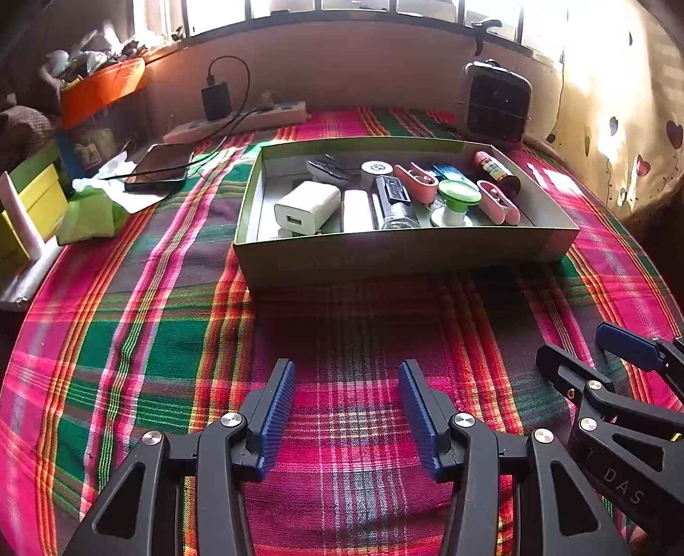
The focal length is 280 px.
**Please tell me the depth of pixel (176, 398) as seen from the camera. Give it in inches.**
4 in

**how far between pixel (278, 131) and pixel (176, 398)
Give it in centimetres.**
38 cm

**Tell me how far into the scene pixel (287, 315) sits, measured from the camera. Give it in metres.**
0.15 m

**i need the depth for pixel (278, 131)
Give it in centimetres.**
37 cm

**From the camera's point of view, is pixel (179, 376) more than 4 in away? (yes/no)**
Yes

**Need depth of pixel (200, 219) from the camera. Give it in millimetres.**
217 mm

